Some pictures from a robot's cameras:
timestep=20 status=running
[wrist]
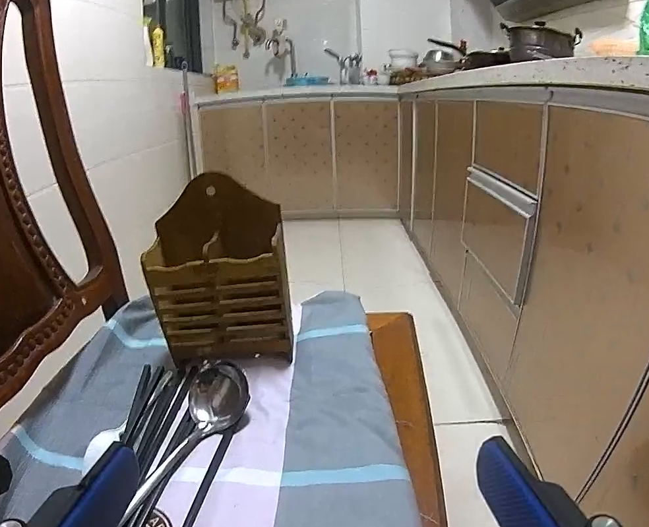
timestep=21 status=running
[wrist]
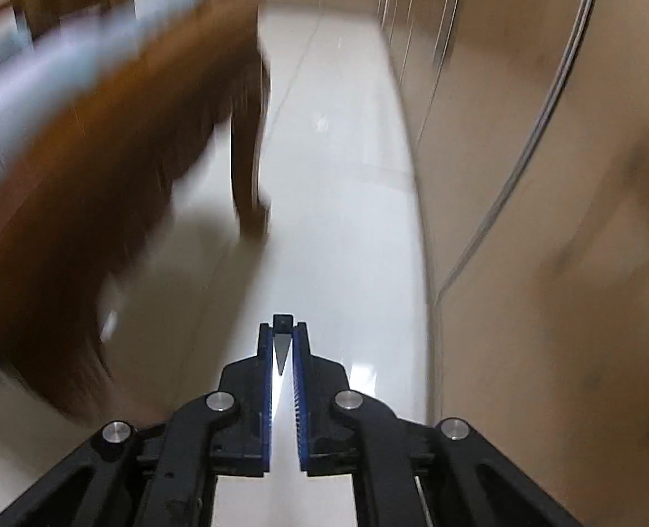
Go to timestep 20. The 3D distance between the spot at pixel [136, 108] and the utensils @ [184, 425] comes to 147.0 centimetres.
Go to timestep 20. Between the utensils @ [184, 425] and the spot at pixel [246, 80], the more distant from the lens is the spot at pixel [246, 80].
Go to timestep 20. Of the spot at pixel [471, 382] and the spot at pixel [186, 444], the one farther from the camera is the spot at pixel [471, 382].
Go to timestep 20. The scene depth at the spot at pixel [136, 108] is 142.4 centimetres.
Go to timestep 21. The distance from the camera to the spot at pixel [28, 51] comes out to 20.9 centimetres.
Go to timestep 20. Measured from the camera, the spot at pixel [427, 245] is 169.0 centimetres away.
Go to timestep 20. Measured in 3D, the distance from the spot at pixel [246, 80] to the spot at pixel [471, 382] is 241.1 centimetres.
